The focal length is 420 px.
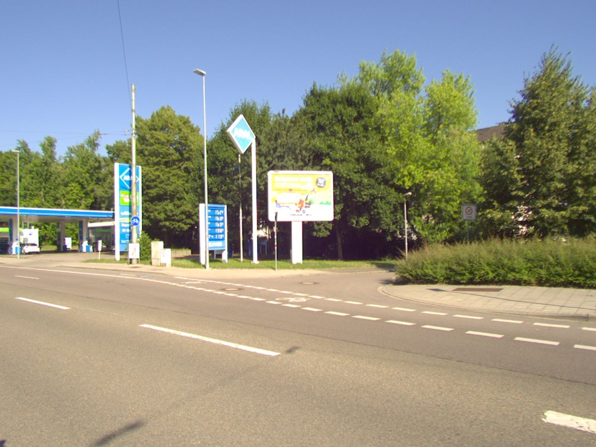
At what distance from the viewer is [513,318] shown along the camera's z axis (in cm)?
872

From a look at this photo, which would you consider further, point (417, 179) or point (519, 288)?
point (417, 179)

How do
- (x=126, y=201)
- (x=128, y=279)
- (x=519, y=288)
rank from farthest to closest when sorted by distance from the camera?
(x=126, y=201)
(x=128, y=279)
(x=519, y=288)

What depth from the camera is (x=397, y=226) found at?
2852cm

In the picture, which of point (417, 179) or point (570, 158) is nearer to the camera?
point (570, 158)

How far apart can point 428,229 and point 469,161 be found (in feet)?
17.8

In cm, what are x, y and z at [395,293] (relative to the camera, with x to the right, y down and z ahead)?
(305, 215, 1351)

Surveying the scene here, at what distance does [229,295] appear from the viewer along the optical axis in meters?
12.3

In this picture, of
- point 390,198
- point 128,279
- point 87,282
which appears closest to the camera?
point 87,282

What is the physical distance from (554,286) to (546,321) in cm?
461

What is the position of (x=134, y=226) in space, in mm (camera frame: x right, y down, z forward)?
(-10094, 185, 24842)

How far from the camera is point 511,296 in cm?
1130

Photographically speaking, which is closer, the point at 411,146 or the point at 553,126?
the point at 553,126

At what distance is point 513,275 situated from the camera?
42.0 ft

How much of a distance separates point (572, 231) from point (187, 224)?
1345 inches

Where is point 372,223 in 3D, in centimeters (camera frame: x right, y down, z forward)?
(470, -2, 2746)

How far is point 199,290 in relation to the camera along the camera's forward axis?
45.6 ft

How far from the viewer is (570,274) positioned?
12060mm

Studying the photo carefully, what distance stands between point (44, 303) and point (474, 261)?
1247 centimetres

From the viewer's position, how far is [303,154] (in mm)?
25990

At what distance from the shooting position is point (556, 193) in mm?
17329

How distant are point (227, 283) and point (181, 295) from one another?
5.36m

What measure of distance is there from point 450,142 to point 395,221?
19.3 ft
